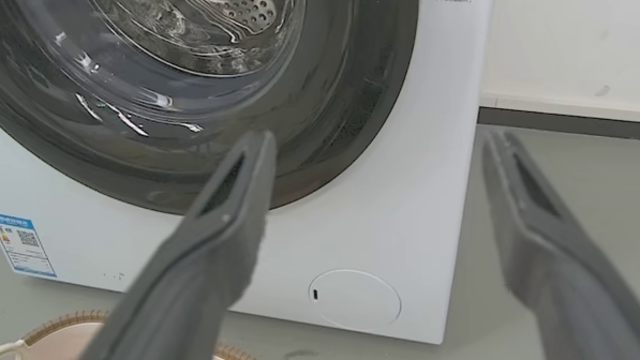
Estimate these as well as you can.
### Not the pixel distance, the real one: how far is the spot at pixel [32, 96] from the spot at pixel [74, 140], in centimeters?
6 centimeters

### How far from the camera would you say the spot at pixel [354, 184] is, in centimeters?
55 centimeters

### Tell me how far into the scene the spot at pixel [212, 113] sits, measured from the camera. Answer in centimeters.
56 centimeters

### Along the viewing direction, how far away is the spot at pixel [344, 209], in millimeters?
577 millimeters

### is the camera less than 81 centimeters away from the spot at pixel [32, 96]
yes

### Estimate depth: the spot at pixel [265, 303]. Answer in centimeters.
71 centimeters

